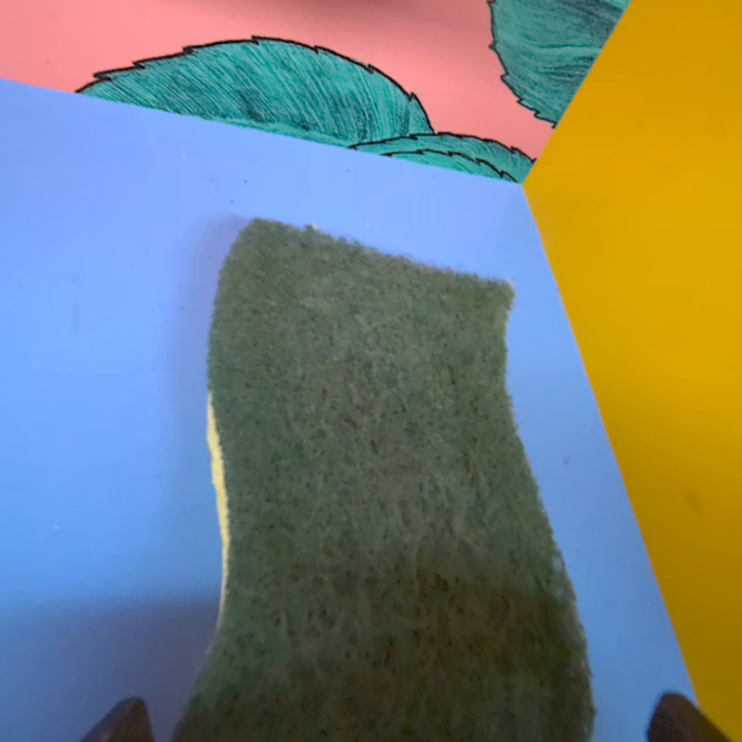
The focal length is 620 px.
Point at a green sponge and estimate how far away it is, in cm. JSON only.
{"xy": [391, 713], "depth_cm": 9.5}
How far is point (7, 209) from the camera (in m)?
0.15
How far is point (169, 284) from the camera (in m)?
0.15
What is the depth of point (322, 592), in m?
0.10
